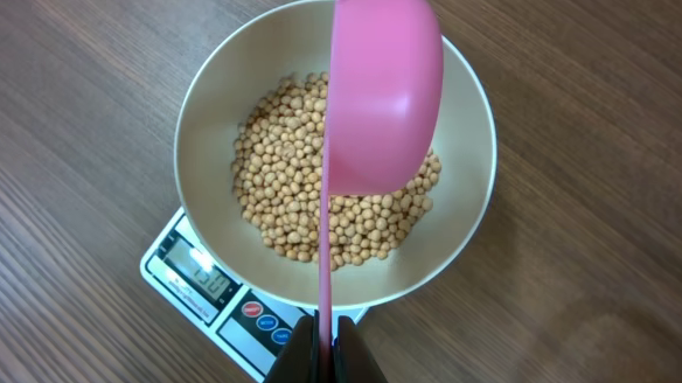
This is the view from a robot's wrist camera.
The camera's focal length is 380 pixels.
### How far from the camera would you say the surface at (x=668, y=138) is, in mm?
299

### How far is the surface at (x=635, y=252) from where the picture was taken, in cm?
28.7

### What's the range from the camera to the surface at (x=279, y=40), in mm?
229

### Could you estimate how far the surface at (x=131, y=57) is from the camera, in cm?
31.7

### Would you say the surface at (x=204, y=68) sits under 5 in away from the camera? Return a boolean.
False

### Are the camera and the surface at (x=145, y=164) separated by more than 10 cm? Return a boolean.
True

